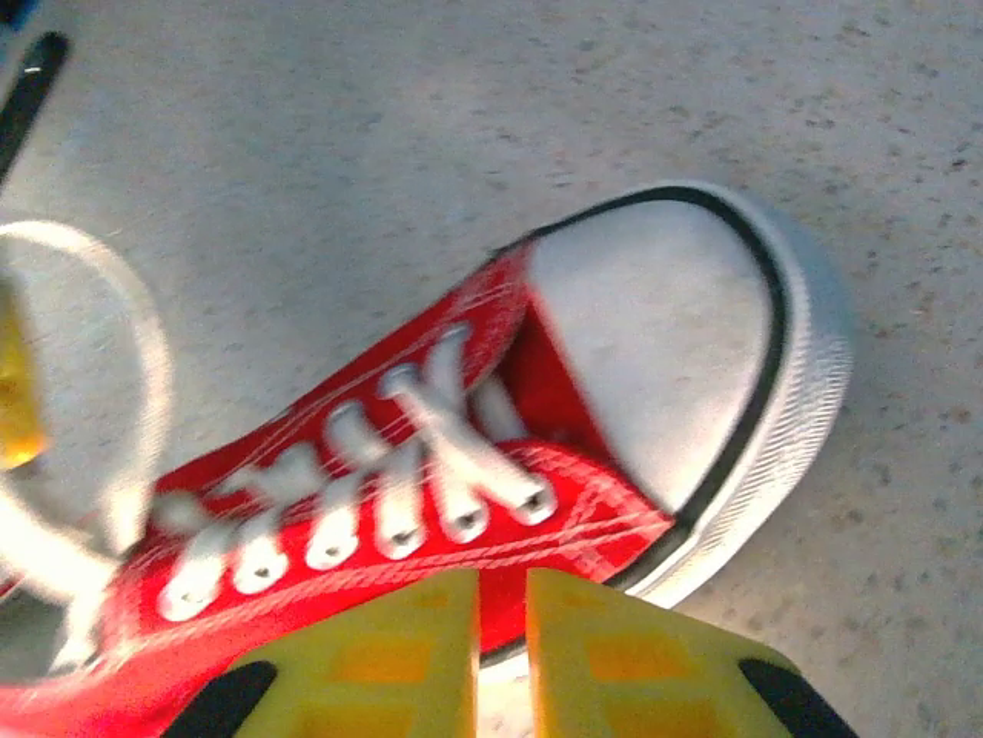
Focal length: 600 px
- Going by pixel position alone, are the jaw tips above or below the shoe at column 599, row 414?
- Below
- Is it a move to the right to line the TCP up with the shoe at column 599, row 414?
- Yep
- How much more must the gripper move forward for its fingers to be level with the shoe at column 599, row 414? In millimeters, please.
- About 33 mm
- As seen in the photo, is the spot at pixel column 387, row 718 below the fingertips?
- Yep
